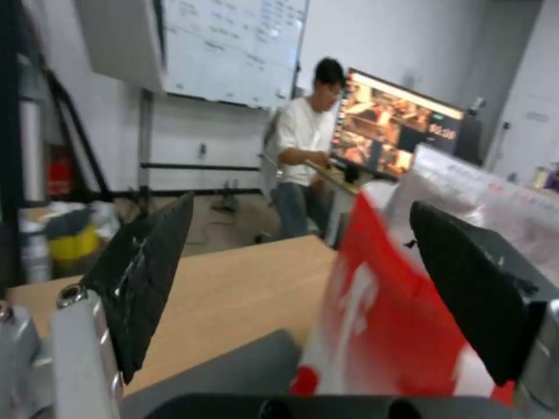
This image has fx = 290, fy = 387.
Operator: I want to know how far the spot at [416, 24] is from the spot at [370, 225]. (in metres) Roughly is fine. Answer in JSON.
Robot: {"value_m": 4.6}
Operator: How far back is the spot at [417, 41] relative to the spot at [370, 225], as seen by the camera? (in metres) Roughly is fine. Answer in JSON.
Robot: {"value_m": 3.8}
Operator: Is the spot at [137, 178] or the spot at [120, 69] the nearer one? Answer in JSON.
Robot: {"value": "spot at [120, 69]"}
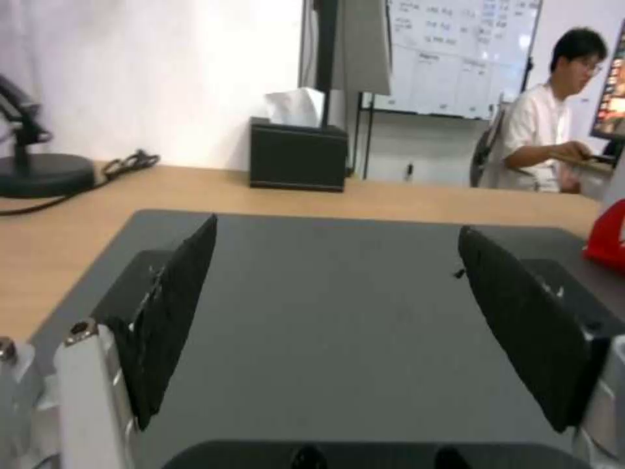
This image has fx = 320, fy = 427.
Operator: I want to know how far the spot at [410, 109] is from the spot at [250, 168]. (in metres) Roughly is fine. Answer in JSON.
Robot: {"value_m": 2.5}
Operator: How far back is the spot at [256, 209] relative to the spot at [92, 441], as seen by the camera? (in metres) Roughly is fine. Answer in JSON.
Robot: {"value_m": 0.5}
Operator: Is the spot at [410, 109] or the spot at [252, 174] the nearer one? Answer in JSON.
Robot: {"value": "spot at [252, 174]"}
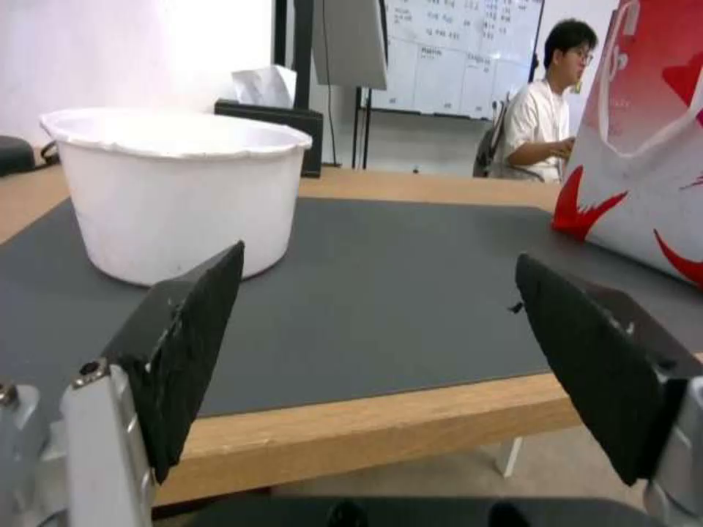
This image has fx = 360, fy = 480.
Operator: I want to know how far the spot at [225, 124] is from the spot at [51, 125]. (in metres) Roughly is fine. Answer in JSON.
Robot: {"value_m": 0.2}
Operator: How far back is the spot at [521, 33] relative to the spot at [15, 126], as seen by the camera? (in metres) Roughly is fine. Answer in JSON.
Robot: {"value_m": 2.3}
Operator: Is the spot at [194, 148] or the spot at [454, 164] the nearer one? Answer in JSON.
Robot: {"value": "spot at [194, 148]"}
